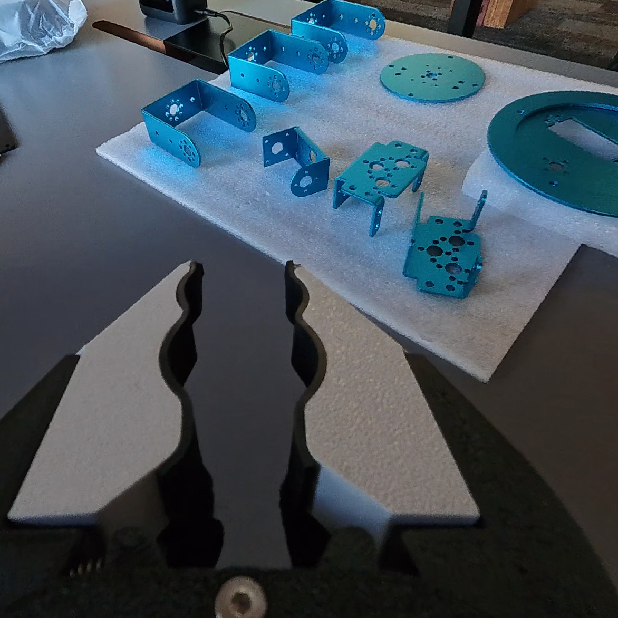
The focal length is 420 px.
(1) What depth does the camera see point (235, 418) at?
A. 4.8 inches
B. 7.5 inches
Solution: B. 7.5 inches
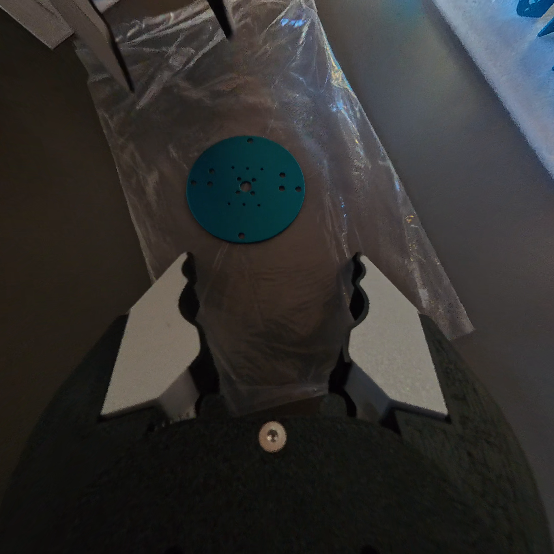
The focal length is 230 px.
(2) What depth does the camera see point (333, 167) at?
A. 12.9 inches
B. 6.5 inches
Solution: B. 6.5 inches
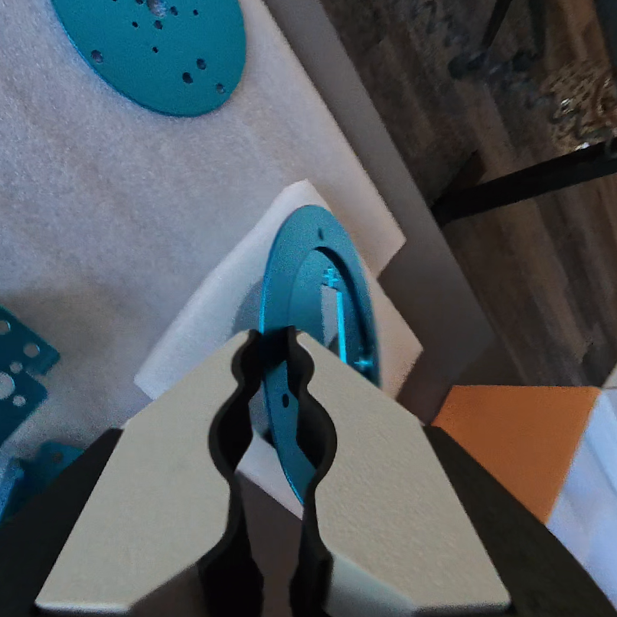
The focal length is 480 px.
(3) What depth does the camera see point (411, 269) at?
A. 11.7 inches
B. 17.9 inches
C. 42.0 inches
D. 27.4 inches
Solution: A. 11.7 inches
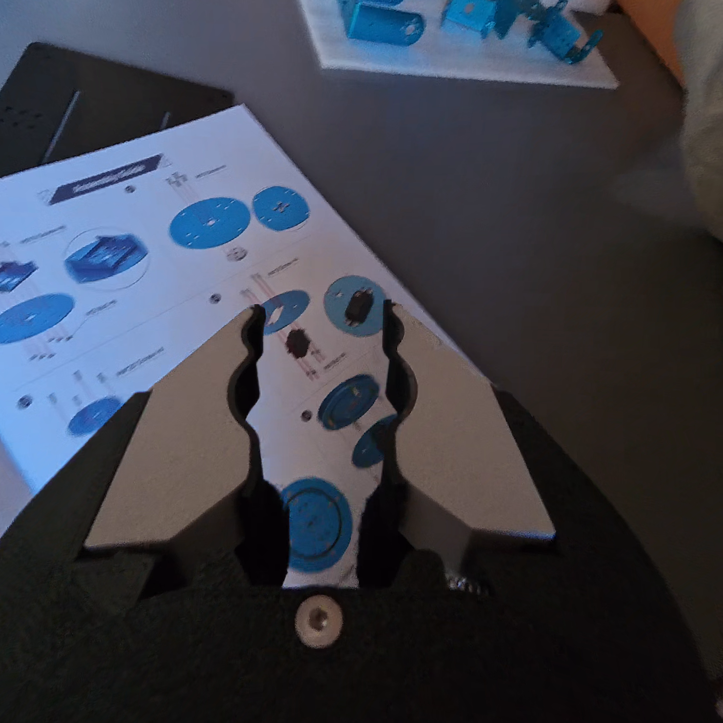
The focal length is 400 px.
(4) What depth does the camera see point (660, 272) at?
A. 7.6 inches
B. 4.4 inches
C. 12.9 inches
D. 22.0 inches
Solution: C. 12.9 inches
